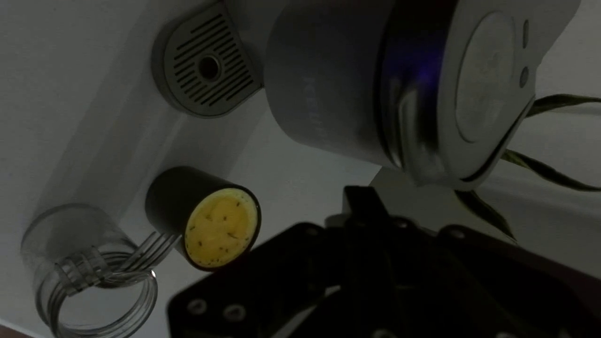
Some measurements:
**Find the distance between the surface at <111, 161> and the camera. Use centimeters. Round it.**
35

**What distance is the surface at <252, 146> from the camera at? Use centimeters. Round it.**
47

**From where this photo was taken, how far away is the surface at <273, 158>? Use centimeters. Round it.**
50

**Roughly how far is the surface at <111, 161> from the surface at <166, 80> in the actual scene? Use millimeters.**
100

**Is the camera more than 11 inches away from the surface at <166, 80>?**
Yes

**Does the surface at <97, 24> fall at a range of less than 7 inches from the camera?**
No

